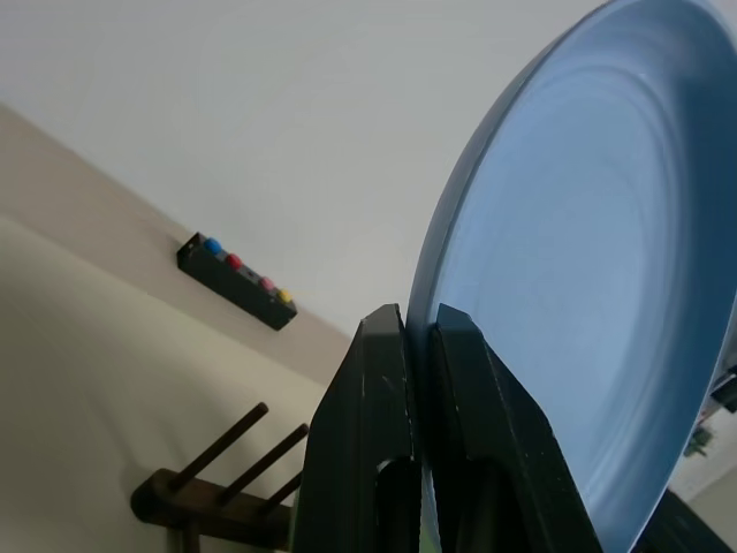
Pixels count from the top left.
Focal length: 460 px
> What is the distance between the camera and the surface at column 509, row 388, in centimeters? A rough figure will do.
Maybe 7 centimeters.
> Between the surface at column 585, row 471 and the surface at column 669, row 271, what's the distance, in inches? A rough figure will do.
Estimated: 4 inches.
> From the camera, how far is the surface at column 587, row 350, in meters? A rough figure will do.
Depth: 0.18 meters.
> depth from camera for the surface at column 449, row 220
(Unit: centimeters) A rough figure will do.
Roughly 8 centimeters.
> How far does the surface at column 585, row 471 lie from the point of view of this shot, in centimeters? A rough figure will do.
18 centimeters, roughly.
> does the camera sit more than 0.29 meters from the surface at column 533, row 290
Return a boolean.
False
